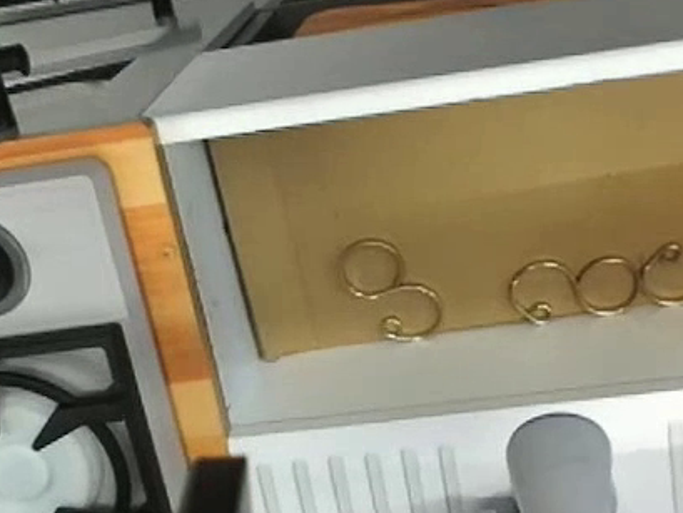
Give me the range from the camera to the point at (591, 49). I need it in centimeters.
About 57 centimeters

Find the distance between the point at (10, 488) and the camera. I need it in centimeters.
About 61 centimeters

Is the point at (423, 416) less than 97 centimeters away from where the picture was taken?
Yes

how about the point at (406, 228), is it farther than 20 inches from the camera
Yes

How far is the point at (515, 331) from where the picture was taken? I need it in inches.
About 27 inches

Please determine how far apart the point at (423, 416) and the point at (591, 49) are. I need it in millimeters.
About 197 millimeters

